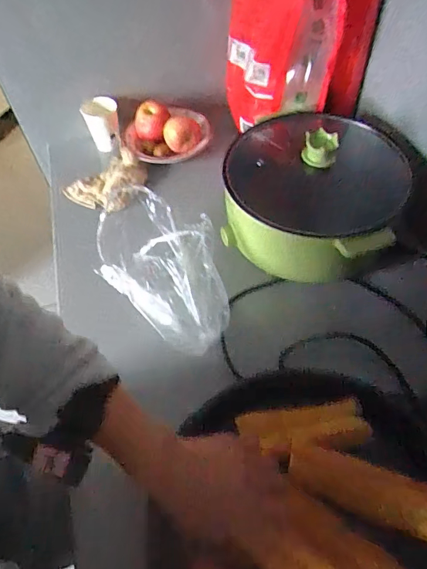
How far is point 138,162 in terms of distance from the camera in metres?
0.807

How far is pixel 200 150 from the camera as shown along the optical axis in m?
0.836

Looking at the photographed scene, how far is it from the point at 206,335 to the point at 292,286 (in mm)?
197

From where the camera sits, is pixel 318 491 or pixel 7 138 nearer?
pixel 318 491

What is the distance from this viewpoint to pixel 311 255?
56.0cm

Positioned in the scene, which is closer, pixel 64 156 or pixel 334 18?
pixel 334 18

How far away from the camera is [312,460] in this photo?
420 mm

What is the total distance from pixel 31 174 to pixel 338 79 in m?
1.844

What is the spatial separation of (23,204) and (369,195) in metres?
1.946

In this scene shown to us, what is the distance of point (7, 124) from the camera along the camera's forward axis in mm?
2190

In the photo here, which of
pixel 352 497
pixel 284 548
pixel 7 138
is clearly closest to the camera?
pixel 284 548

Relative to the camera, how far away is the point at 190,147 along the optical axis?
818 millimetres

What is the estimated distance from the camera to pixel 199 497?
36.0 centimetres

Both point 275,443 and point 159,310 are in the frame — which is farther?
point 159,310

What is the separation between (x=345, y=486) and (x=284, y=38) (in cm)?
67.4

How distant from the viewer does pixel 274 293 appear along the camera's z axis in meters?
0.702

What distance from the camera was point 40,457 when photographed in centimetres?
32.9

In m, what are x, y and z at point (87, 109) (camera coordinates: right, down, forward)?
(-0.252, -0.350, 0.826)

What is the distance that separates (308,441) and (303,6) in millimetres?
619

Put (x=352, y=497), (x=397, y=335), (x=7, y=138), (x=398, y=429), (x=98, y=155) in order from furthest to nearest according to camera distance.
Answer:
(x=7, y=138) > (x=98, y=155) > (x=397, y=335) > (x=398, y=429) > (x=352, y=497)

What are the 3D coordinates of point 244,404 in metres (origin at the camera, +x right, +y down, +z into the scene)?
(0.039, 0.148, 0.507)

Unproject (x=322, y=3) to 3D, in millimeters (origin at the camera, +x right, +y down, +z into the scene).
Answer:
(163, -420, 617)

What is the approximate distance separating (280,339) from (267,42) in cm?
51.5
